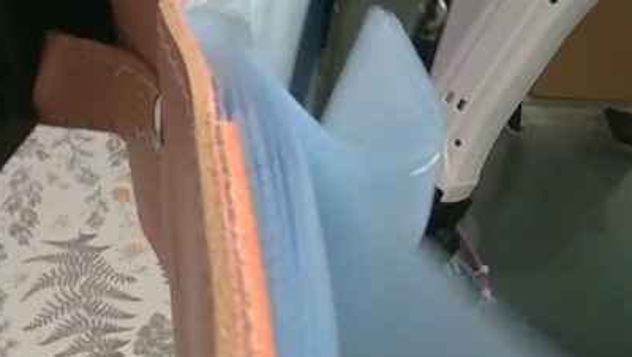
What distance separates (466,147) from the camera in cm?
50.8

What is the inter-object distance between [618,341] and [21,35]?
0.643m

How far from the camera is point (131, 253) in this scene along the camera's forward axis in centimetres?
61.0

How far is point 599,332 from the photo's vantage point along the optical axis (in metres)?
0.667

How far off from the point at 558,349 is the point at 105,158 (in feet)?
1.537

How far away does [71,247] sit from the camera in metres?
0.597

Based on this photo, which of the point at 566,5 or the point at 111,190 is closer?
the point at 566,5

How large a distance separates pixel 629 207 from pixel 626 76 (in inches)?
8.54

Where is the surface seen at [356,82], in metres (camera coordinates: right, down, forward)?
(0.006, -0.014, 0.107)

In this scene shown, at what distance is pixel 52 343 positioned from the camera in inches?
20.52

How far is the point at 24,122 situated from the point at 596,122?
0.889 m

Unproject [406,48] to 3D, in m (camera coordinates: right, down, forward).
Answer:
(0.014, -0.021, 0.113)

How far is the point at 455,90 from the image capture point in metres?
0.500

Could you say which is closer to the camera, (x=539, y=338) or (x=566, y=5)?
(x=566, y=5)

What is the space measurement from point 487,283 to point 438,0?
1.917 feet

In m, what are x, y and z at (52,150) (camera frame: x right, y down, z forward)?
(-0.275, -0.029, 0.684)

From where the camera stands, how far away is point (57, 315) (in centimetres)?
54.2

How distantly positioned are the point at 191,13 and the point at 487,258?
0.651 metres

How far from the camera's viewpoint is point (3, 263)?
567mm

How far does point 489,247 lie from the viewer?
0.717 m
